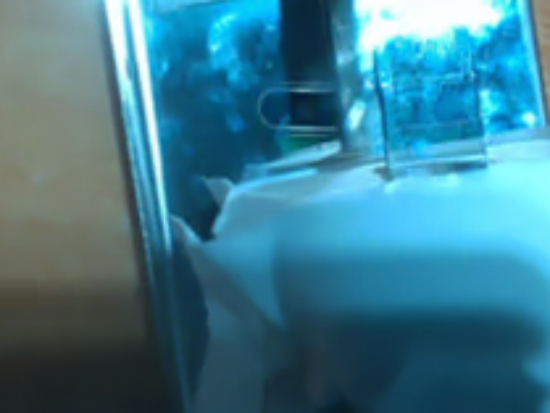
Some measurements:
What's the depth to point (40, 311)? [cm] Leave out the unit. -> 28.6
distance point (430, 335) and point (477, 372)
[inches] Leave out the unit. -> 0.3
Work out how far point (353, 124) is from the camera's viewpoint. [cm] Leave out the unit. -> 27.8
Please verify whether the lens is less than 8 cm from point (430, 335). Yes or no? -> no
